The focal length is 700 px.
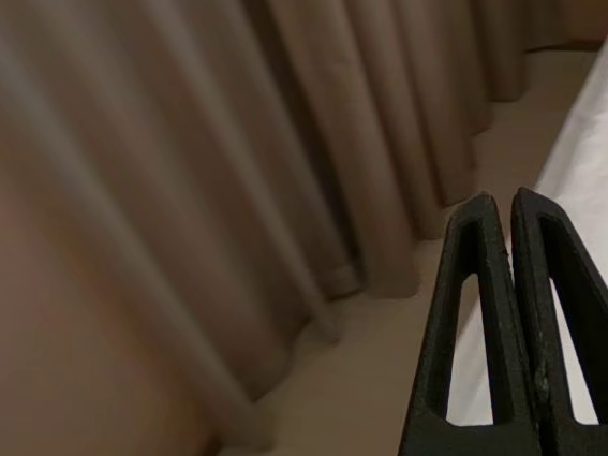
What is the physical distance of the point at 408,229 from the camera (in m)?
1.675

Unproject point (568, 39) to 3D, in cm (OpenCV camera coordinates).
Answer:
(88.3, -63.7, 223.2)

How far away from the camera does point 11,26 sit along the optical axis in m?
0.949

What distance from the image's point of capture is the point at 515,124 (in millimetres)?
2126

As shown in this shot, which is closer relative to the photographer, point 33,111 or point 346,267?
point 33,111

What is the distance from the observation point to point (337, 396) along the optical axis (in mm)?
1602

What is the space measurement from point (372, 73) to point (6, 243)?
811 mm

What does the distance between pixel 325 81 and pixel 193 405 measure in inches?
27.65

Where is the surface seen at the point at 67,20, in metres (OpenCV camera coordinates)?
(-0.297, -0.266, 0.979)

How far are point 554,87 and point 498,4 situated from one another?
0.426m

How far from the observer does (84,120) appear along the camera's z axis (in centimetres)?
106.3

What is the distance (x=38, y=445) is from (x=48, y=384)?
10.5 centimetres

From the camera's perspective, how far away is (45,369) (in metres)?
1.209

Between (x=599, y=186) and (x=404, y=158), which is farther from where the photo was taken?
(x=404, y=158)

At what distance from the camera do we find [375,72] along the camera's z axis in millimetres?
1548

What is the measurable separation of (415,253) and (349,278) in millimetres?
191

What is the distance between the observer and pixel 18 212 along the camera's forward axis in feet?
3.578

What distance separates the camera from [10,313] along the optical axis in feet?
3.750

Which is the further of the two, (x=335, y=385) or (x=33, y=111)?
(x=335, y=385)

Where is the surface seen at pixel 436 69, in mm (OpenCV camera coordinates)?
(327, -390, 1697)

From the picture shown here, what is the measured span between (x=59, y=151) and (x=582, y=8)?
1.785 meters
